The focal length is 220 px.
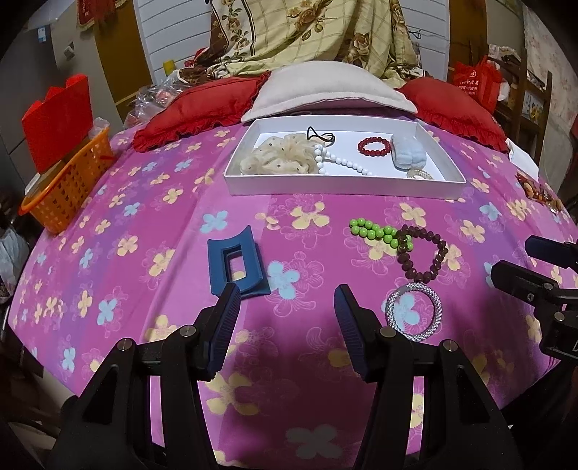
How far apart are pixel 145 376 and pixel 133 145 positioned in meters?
0.674

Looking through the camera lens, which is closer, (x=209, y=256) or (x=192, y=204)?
(x=209, y=256)

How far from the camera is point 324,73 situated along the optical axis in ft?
1.417

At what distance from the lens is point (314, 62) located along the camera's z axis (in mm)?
478

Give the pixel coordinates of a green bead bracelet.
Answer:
(378, 233)

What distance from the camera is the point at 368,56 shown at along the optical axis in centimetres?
74.0

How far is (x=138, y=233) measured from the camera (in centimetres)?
27.4

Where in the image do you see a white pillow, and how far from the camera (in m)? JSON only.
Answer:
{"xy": [325, 94], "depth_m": 0.425}

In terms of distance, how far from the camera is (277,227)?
0.251 metres

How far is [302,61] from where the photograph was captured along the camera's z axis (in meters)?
0.681

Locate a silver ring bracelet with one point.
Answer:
(414, 313)

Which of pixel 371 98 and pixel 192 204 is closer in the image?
pixel 192 204

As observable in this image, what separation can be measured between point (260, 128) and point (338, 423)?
1.552ft

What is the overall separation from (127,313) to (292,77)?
568 millimetres

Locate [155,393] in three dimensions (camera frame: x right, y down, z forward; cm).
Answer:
(-11.8, 14.2, 13.8)

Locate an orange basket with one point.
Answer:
(69,184)

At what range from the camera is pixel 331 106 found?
459 millimetres

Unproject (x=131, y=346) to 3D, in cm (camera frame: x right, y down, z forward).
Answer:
(-5.9, 4.2, 6.2)

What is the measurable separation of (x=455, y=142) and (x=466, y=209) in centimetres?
24.4

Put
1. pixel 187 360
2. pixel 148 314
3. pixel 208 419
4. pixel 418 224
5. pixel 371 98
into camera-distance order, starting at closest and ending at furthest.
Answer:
pixel 187 360 < pixel 208 419 < pixel 148 314 < pixel 418 224 < pixel 371 98

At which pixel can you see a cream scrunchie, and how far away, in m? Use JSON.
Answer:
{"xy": [278, 157], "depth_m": 0.288}

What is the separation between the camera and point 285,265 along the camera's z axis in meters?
0.218

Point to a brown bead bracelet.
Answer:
(421, 257)
